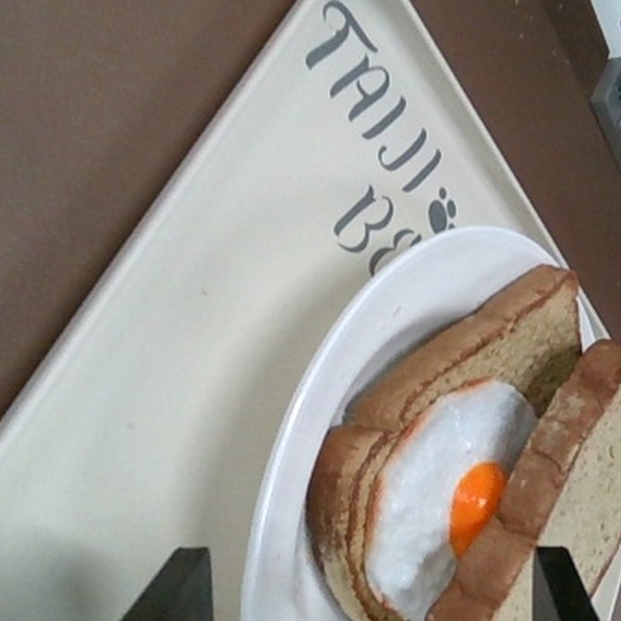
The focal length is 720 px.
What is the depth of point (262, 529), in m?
0.188
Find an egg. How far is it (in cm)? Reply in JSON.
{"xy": [438, 488], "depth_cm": 24.8}
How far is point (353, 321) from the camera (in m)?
0.214
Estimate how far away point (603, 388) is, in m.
0.268
